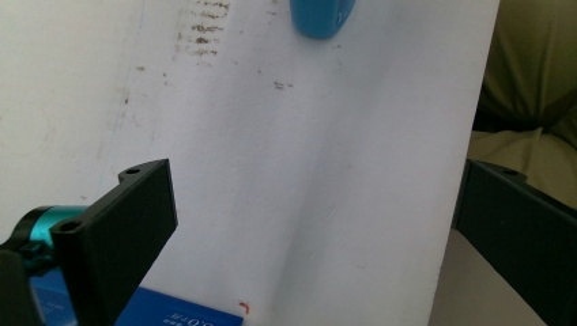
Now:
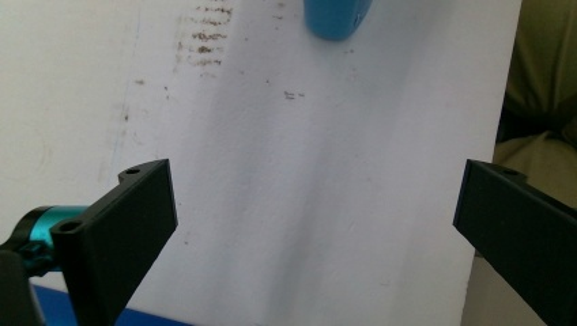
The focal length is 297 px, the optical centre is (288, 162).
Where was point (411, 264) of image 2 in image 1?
[387, 248]
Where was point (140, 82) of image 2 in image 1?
[141, 68]
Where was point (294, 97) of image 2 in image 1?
[283, 87]
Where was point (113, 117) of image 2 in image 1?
[114, 100]
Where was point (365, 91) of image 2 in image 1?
[350, 84]
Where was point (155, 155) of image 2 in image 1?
[152, 137]
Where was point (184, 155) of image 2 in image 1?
[178, 138]
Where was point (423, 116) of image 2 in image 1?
[404, 109]
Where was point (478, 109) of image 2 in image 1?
[455, 104]
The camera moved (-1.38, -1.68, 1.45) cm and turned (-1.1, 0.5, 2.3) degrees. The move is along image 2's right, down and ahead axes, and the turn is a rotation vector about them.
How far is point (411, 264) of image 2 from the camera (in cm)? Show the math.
Same point in image 1: (387, 248)
Lens distortion: small
Without the rotation = (387, 248) rotated by (1.1, -0.5, -2.3) degrees = (387, 238)
Disparity in y = 238 - 264 = -26 px
Pixels from centre = 238 - 162 = 76 px
Depth = (focal length × move down - pixels from centre × move ahead) / disparity = (297 × (-1.68) - 76 × 1.45) / (-26) = (-498.96 - 110.2) / (-26) = -609.16 / (-26) = 23.4 cm
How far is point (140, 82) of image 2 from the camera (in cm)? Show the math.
Same point in image 1: (141, 68)
Lens distortion: small
Without the rotation = (141, 68) rotated by (1.1, -0.5, -2.3) degrees = (133, 67)
Disparity in y = 67 - 82 = -15 px
Pixels from centre = 67 - 162 = -95 px
Depth = (focal length × move down - pixels from centre × move ahead) / disparity = (297 × (-1.68) - (-95) × 1.45) / (-15) = (-498.96 - (-137.75)) / (-15) = -361.21 / (-15) = 24.1 cm
